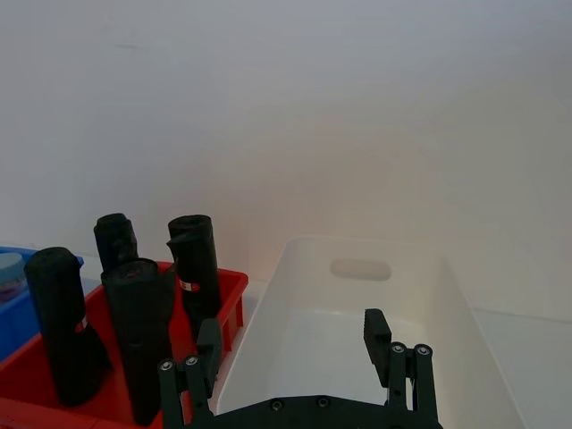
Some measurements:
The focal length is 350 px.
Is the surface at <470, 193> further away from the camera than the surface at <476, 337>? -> Yes
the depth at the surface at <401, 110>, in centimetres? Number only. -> 42.8
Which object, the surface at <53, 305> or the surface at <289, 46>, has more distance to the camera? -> surface at <289, 46>
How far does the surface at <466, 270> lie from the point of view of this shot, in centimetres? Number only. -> 48.7
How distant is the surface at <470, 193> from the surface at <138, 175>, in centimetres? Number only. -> 48.2
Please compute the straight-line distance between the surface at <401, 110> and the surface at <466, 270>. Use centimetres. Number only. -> 24.0
